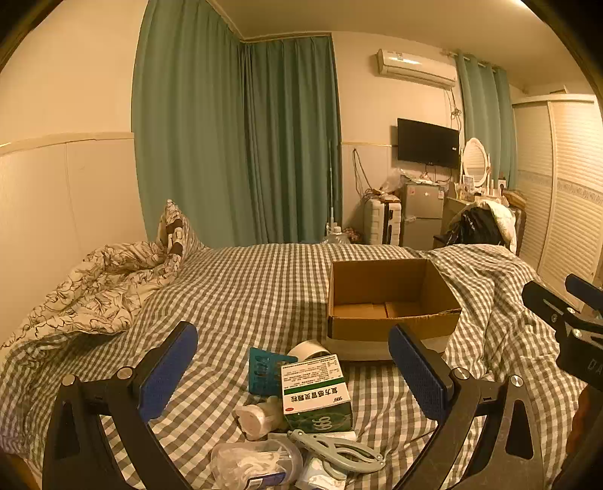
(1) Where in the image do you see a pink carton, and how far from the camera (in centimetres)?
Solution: I don't see a pink carton.
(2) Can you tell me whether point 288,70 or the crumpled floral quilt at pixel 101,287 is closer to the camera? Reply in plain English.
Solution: The crumpled floral quilt at pixel 101,287 is in front.
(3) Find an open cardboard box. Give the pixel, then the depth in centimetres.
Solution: 388,298, 49.2 cm
